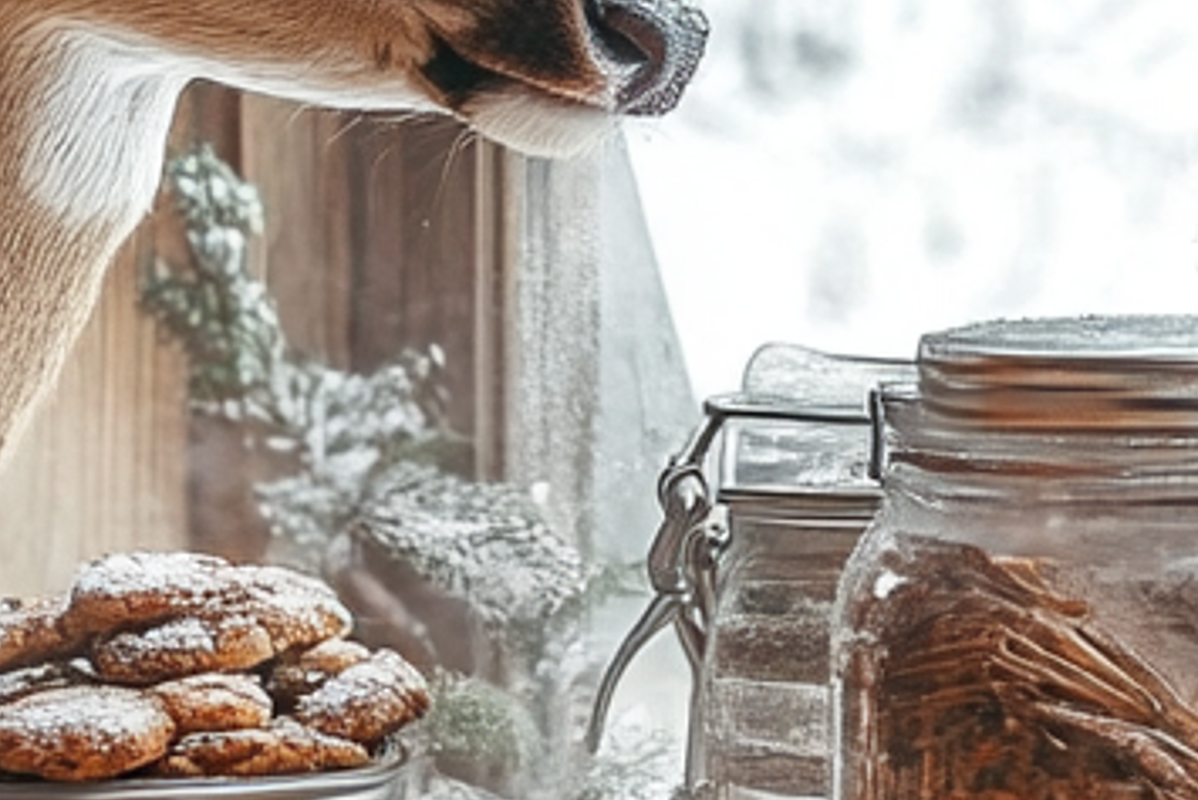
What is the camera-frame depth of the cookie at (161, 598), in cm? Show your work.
Edges: (60, 626), (243, 573)
Physical span across the line of sight ≈ 5.8 cm
Apparent span = √((243 - 60)² + (626 - 573)²) = 191 px
Focal length ≈ 3910 px
Depth = focal length × physical span / apparent span = 3910 × 5.8 / 191 = 118.7 cm
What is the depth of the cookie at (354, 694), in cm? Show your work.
Edges: (296, 726), (403, 657)
Physical span across the line of sight ≈ 3.8 cm
Apparent span = √((403 - 296)² + (726 - 657)²) = 127 px
Depth = focal length × physical span / apparent span = 3910 × 3.8 / 127 = 117.0 cm
